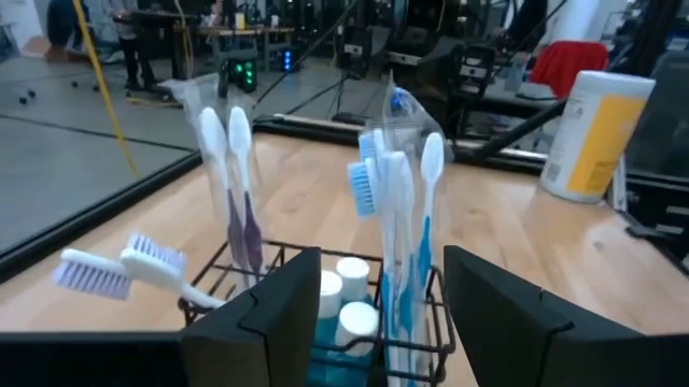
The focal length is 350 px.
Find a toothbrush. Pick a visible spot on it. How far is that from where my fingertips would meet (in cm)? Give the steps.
Where the fingertips would meet: at (379, 257), depth ≈ 11.0 cm
Toothbrush: at (240, 128), depth ≈ 21.8 cm
Forward = object depth - fingertip depth = 21.8 - 11.0 = 10.8 cm
Right of the fingertips ≈ -7.7 cm
Down from the fingertips ≈ -6.2 cm
Distance = sqrt(forward^2 + right^2 + down^2) = sqrt(10.8^2 + (-7.7)^2 + (-6.2)^2) = 14.6 cm
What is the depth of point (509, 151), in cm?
78.3
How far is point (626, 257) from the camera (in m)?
0.468
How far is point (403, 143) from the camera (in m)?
0.165
